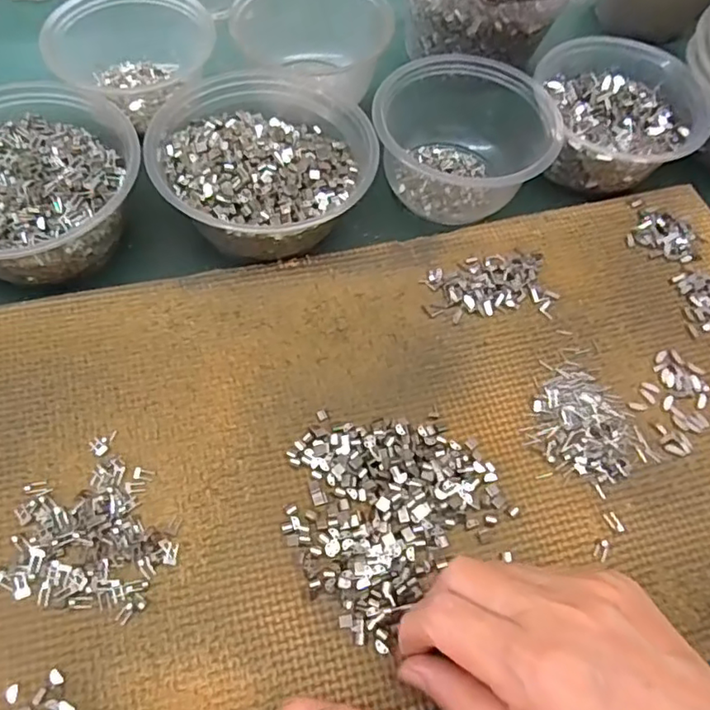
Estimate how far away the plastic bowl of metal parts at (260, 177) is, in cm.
37.7
